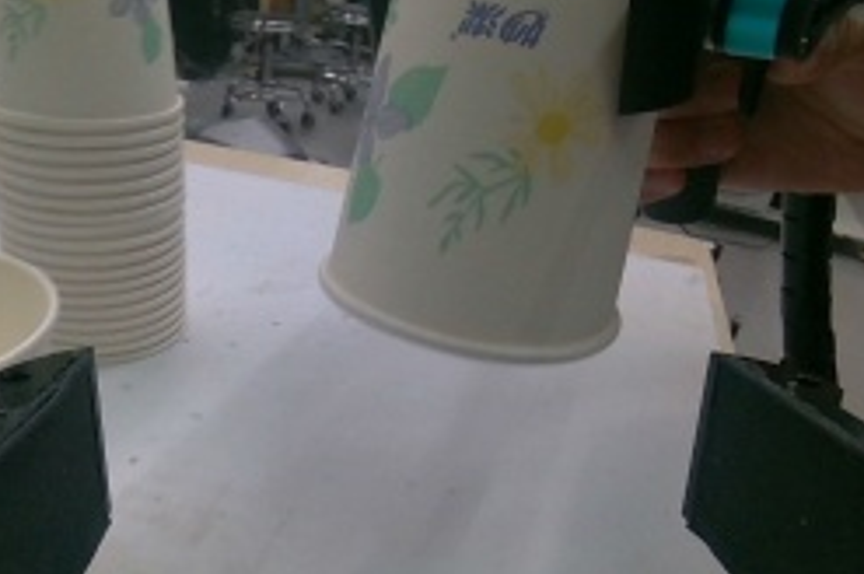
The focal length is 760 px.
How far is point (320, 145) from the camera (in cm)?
301.5
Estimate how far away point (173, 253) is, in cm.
29.9
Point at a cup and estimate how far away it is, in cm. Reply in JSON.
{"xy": [491, 201], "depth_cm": 14.0}
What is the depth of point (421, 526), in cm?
23.7
